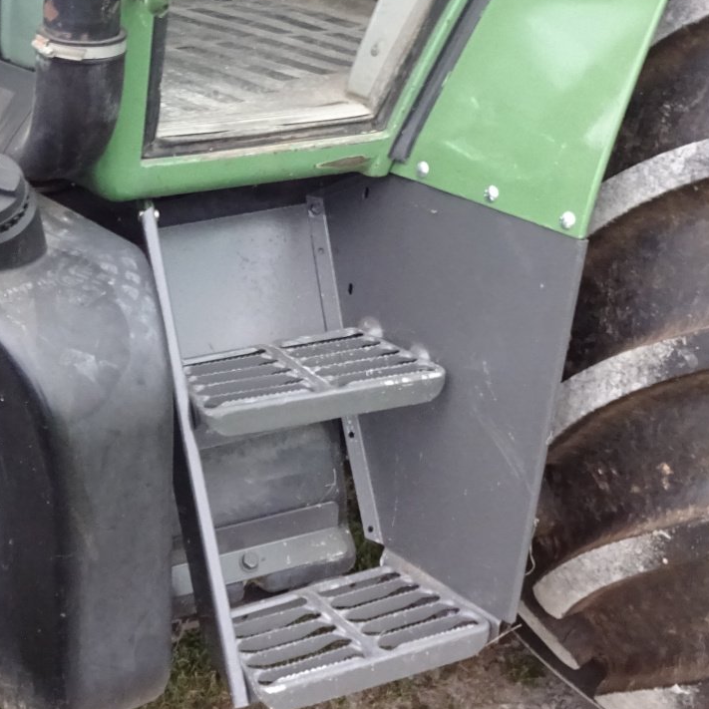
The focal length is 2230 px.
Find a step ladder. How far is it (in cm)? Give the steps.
Pixel: (338, 607)
Edge pixels: (152, 205), (357, 689)
Span in pixels = √((357 − 152)² + (689 − 205)²) = 526 px
True span ≈ 69.7 cm
Distance from the camera = focal length × true span ÷ span in pixels = 2230 × 69.7 ÷ 526 = 295.5 cm
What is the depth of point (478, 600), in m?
3.026
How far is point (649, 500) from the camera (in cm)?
292.5
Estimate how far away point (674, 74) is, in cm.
292.1
